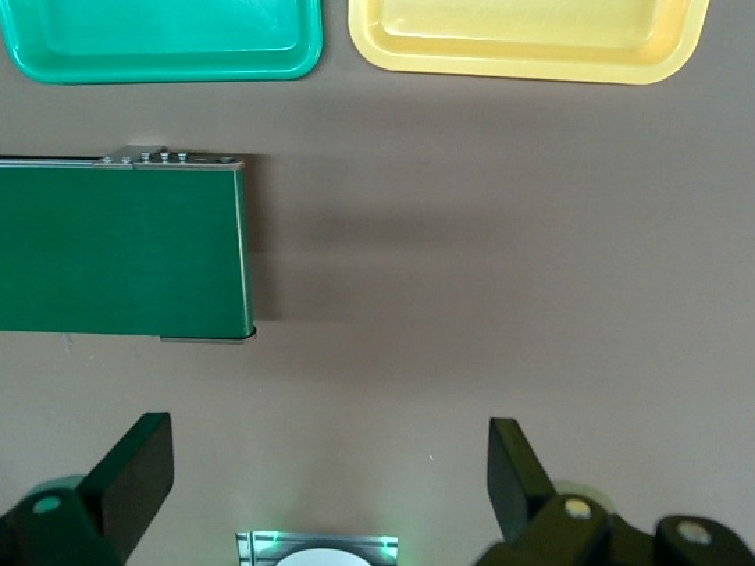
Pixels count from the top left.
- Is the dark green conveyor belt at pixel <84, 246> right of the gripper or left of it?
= left
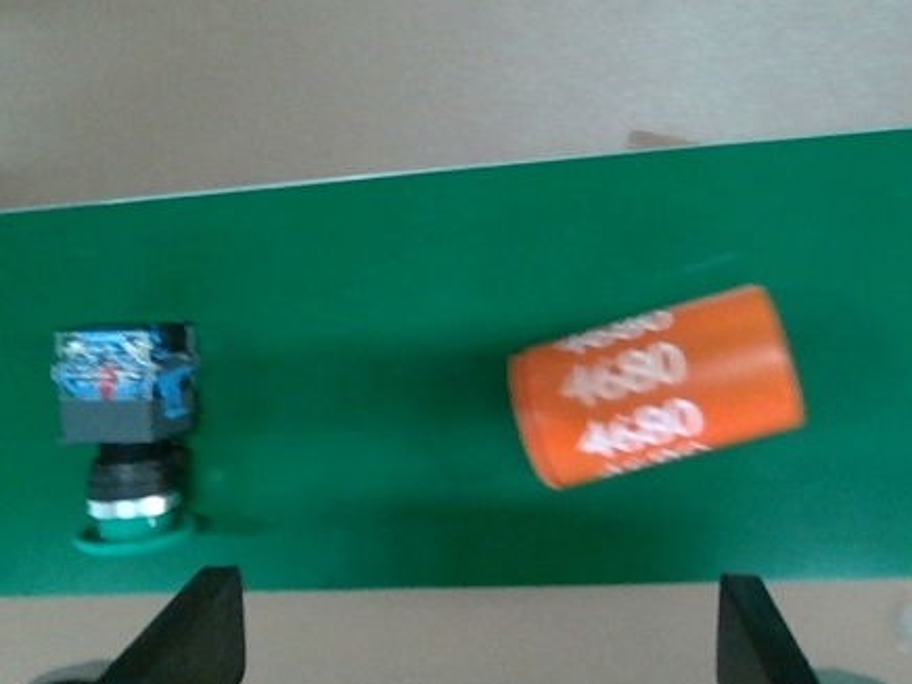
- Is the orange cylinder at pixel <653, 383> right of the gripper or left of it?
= right
